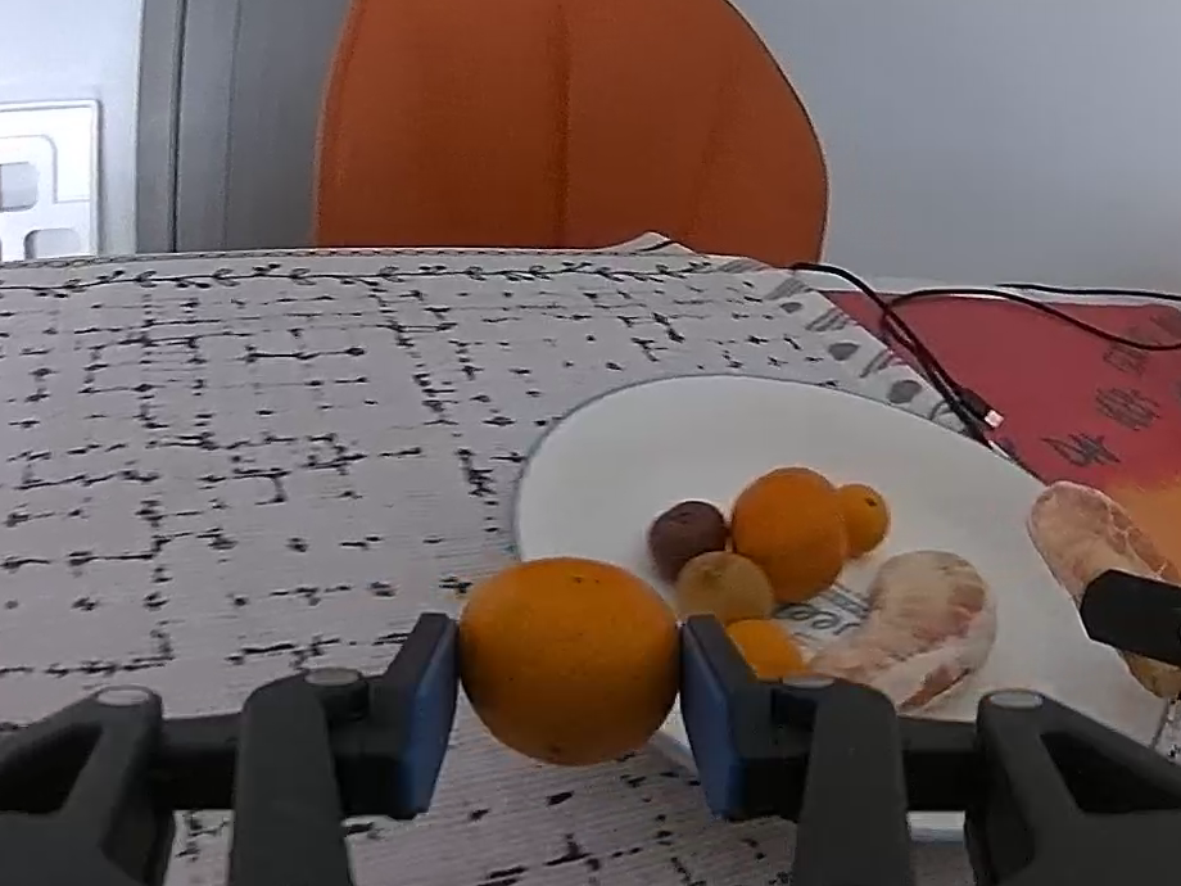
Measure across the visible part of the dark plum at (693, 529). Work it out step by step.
Actual size ≈ 2.6 cm
Edges: (649, 559), (721, 512)
Size in the image = √((721 - 649)² + (559 - 512)²) = 86 px
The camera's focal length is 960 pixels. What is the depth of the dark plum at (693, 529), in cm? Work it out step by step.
Distance from the camera = focal length · actual size / size in the image = 960 · 2.6 / 86 = 29.0 cm
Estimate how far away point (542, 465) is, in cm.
27.9
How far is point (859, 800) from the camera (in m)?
0.076
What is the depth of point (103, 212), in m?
1.502
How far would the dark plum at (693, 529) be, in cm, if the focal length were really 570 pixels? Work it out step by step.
Distance from the camera = focal length · actual size / size in the image = 570 · 2.6 / 86 = 17.2 cm
